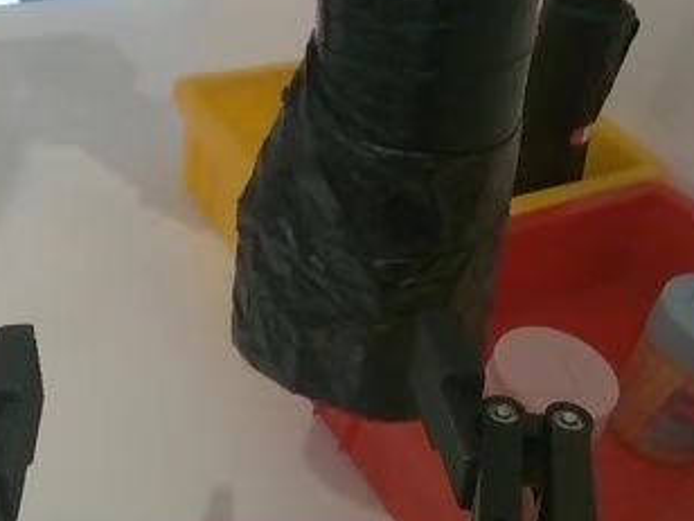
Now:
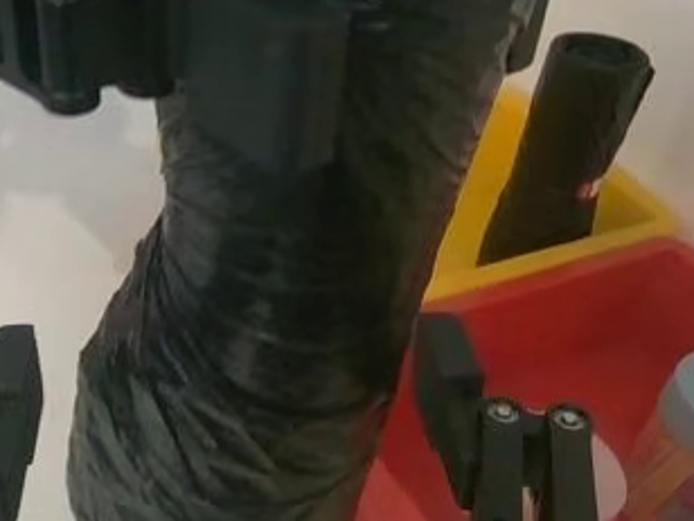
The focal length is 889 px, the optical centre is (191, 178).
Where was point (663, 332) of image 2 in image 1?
[650, 270]
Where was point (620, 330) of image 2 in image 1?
[610, 269]
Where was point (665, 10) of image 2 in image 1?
out of view
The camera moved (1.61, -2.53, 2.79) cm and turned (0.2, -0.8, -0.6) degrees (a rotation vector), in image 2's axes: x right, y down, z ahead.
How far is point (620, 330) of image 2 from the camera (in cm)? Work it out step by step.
Match in image 1: (610, 269)
Lens distortion: small
Corrected for the turn = (610, 269) rotated by (-0.2, 0.8, 0.6) degrees = (624, 277)
Shift in y = 277 − 330 = -53 px
Pixels from centre = 277 − 178 = 99 px
Depth = (focal length × move down − pixels from centre × move ahead) / shift = (889 × (-2.53) − 99 × 2.79) / (-53) = (-2249.17 − 276.21) / (-53) = -2525.38 / (-53) = 47.6 cm
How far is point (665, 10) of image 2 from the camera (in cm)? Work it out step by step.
Match in image 1: out of view, so can't triangulate
Estimated depth ≈ 47.7 cm
